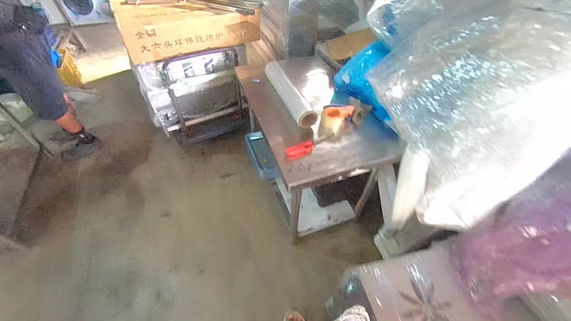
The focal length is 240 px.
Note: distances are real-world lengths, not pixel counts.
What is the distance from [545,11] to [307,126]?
2.598ft

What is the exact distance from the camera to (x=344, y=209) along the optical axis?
1.538 meters

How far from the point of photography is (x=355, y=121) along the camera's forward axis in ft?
3.909

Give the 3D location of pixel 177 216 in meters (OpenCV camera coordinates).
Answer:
(-0.753, 0.389, 1.675)

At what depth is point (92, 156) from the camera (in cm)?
190.9

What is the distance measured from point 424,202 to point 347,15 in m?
1.544

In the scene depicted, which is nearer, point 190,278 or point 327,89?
point 190,278

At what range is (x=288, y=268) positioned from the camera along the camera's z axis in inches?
56.99

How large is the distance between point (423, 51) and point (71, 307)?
2112 millimetres

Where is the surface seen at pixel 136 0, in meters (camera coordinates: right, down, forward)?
(-1.035, -1.109, 1.662)

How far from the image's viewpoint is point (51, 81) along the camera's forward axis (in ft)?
5.436

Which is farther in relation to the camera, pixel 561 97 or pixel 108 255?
pixel 108 255

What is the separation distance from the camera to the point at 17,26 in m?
1.391

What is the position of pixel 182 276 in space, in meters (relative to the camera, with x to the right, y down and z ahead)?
(-0.598, 0.672, 1.387)

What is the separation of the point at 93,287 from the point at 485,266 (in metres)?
1.932

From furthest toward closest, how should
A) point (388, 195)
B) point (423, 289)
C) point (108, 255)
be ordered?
1. point (108, 255)
2. point (388, 195)
3. point (423, 289)

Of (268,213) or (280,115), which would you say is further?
(268,213)

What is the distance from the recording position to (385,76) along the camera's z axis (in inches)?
38.26

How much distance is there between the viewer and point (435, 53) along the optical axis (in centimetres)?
83.0

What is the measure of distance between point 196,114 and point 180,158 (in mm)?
397

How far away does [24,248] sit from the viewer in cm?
150.5

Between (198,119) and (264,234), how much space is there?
1.064m

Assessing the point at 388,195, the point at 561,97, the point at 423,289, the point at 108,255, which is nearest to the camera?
the point at 561,97
